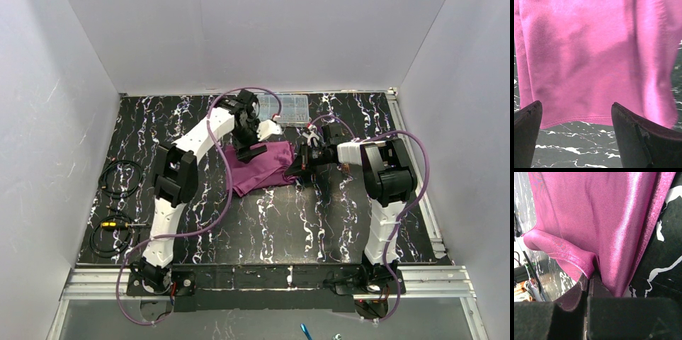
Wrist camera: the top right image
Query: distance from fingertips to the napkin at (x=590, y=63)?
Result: around 60 mm
